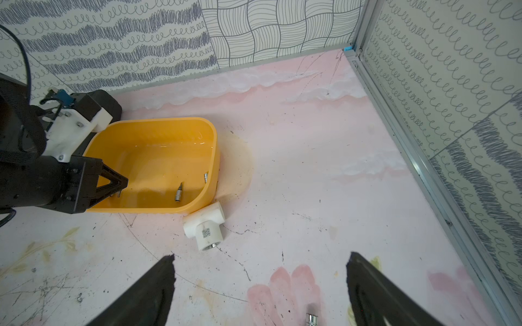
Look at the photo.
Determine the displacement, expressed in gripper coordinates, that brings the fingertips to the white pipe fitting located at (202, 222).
8.8 cm left, then 11.8 cm down, then 14.7 cm forward
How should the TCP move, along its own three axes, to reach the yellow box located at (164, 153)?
20.2 cm left, then 7.4 cm down, then 28.5 cm forward
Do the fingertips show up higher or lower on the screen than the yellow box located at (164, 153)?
Lower
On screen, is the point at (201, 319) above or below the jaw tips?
Below
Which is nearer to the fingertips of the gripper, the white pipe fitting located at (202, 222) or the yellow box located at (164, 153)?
The white pipe fitting
